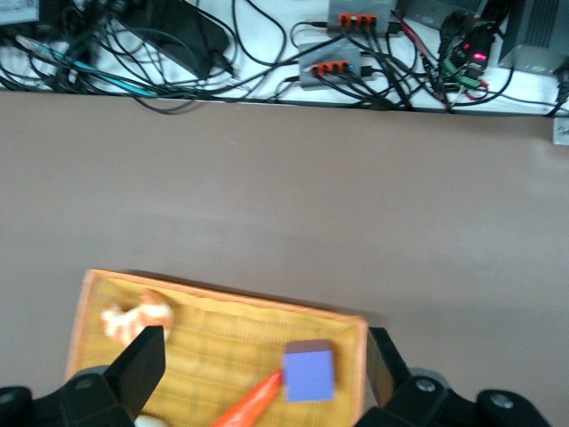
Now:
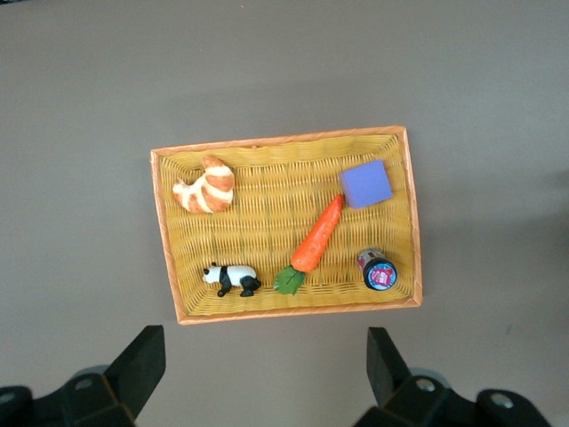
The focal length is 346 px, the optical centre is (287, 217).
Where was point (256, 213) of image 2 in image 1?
[188, 359]
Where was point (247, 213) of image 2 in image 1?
[178, 357]
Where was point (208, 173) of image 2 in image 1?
[143, 309]
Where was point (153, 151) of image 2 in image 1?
[91, 271]
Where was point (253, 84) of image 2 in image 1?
[224, 221]
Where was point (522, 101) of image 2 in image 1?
[517, 316]
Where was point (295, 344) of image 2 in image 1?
out of view
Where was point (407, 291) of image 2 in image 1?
out of view
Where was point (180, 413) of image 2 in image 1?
out of view
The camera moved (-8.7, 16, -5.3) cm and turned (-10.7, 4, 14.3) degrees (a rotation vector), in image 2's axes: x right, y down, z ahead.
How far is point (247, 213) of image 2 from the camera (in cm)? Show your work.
In image 1: (178, 357)
Lens distortion: small
With the camera's turn undone = (178, 357) rotated by (10.7, -4, -14.3) degrees = (188, 313)
Shift in y = 313 - 213 = 100 px
Pixels from centre = 313 - 217 = 96 px
Depth = (focal length * move down - pixels from centre * move ahead) / shift = (346 * 16 - 96 * (-5.3)) / 100 = (5536 - (-508.8)) / 100 = 6044.8 / 100 = 60.4 cm
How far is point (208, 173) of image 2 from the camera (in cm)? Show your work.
In image 1: (143, 309)
Lens distortion: small
With the camera's turn undone = (143, 309) rotated by (10.7, -4, -14.3) degrees = (140, 280)
Shift in y = 280 - 173 = 107 px
Pixels from centre = 280 - 217 = 63 px
Depth = (focal length * move down - pixels from centre * move ahead) / shift = (346 * 16 - 63 * (-5.3)) / 107 = (5536 - (-333.9)) / 107 = 5869.9 / 107 = 54.9 cm
